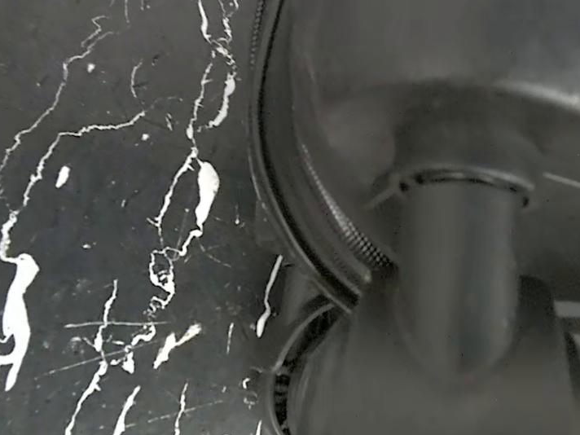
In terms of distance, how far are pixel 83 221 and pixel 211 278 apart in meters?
0.05

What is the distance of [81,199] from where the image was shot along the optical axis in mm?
258

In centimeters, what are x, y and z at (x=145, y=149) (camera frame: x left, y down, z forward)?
(5.8, -2.9, 26.4)

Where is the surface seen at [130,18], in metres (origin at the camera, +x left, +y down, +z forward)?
(0.068, -0.086, 0.273)

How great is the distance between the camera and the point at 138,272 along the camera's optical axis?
25.5cm

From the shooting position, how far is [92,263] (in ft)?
0.83

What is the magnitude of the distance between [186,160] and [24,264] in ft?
0.22

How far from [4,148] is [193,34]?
86mm

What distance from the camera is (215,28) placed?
10.91 inches

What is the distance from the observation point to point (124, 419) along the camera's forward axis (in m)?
0.24

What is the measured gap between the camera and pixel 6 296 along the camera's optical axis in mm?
249

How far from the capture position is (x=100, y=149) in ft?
0.86

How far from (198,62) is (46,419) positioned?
0.480 ft

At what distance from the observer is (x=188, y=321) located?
254 millimetres
